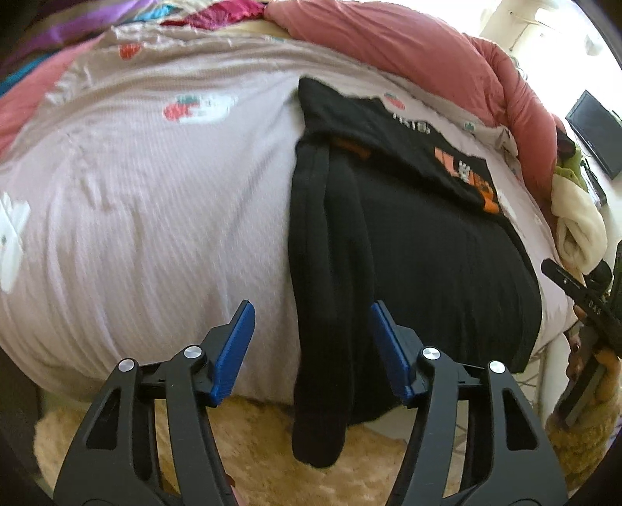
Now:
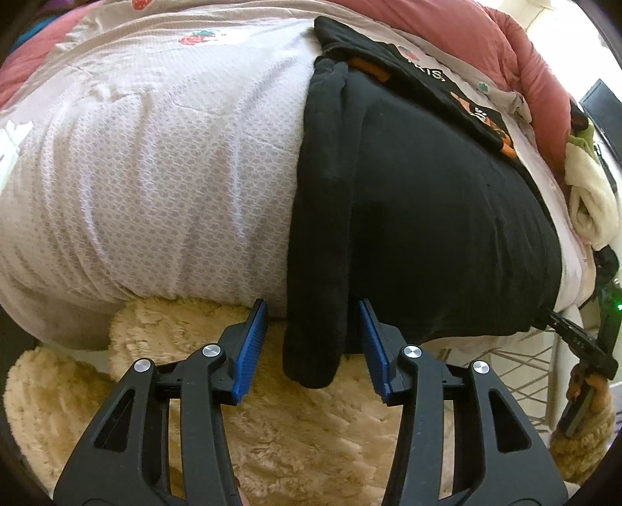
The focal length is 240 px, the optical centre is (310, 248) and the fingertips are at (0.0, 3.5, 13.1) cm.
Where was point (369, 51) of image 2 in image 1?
[350, 128]
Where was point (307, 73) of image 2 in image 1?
[289, 167]
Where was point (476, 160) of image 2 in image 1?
[453, 236]
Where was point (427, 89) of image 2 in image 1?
[409, 164]
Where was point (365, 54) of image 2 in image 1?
[345, 134]
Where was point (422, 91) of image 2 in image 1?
[403, 166]
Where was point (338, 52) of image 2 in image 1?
[318, 136]
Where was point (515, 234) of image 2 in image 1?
[486, 305]
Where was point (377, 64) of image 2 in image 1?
[357, 144]
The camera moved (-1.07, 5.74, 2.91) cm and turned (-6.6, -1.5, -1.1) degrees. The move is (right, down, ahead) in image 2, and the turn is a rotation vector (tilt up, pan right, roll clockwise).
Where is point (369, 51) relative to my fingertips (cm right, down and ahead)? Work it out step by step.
In image 1: (350, 128)
Lens distortion: too large to triangulate
Estimated depth ≈ 18.5 cm
Right of the camera ≈ 6.2 cm
Down from the camera ≈ -20.9 cm
From the fingertips = (right, down, depth) - fingertips = (6.2, -20.9, 18.5) - (0.0, 3.5, 13.1) = (6.2, -24.4, 5.4) cm
Between the fingers? no
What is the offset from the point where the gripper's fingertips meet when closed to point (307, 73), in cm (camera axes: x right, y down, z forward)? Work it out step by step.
In image 1: (289, 167)
Lens distortion: too large to triangulate
Estimated depth ≈ 16.7 cm
Right of the camera ≈ -0.3 cm
Down from the camera ≈ -15.1 cm
From the fingertips = (right, down, depth) - fingertips = (-0.3, -15.1, 16.7) - (0.0, 3.5, 13.1) = (-0.3, -18.6, 3.6) cm
Between the fingers? no
